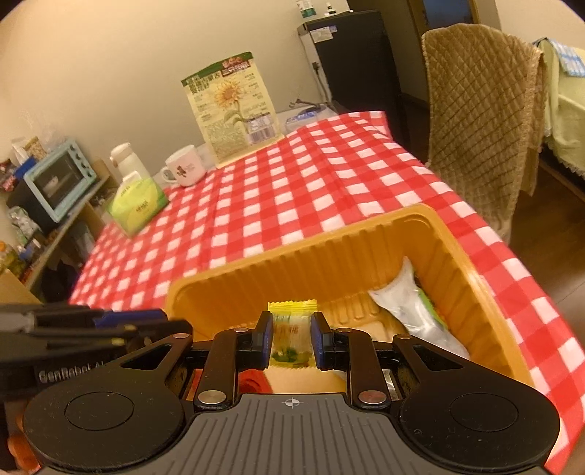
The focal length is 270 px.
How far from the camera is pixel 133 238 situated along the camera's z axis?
56.9 centimetres

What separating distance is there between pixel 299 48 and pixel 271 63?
0.153 meters

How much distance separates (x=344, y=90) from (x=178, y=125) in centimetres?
82.5

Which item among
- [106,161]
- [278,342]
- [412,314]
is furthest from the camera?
[106,161]

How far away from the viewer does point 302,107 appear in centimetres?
71.6

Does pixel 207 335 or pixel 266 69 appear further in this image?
pixel 266 69

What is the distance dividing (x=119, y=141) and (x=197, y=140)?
45.7cm

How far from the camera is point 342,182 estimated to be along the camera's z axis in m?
0.412

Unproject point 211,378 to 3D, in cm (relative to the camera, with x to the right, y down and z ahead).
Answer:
(-2.1, 3.3, 6.4)

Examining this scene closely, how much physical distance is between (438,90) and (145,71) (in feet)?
4.155

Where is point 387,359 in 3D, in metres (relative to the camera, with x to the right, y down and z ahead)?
(0.032, 0.036, 0.084)

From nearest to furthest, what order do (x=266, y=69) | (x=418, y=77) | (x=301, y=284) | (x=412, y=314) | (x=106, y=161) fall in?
(x=412, y=314) < (x=301, y=284) < (x=266, y=69) < (x=106, y=161) < (x=418, y=77)

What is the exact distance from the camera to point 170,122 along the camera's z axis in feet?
3.861

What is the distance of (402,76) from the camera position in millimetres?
2434

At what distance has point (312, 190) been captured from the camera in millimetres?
433

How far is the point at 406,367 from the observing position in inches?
2.80

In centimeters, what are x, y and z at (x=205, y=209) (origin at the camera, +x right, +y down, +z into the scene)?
(-16.8, -8.4, 51.4)

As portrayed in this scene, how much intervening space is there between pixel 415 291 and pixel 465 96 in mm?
730

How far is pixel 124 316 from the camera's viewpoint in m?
0.163

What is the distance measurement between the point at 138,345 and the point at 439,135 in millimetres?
990

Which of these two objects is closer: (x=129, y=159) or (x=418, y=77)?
(x=129, y=159)

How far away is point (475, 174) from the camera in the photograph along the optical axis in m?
0.694

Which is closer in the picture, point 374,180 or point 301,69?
point 374,180
